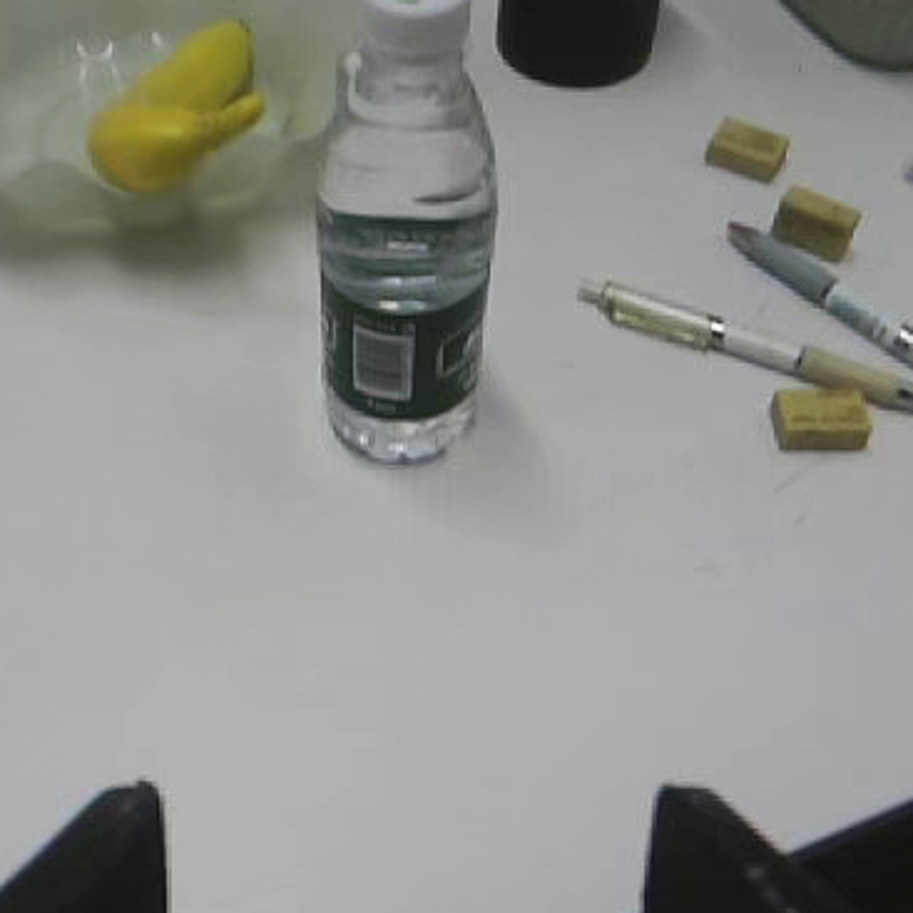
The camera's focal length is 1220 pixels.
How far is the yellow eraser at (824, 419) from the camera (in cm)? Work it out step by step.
True size ≈ 3.5 cm
Endpoints: (772, 419), (869, 419)
Size in the image = 869 - 772 = 97 px
Distance from the camera = focal length · true size / size in the image = 1220 · 3.5 / 97 = 44.0 cm
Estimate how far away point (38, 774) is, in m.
0.38
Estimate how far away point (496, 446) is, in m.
0.47
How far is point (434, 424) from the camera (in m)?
0.45
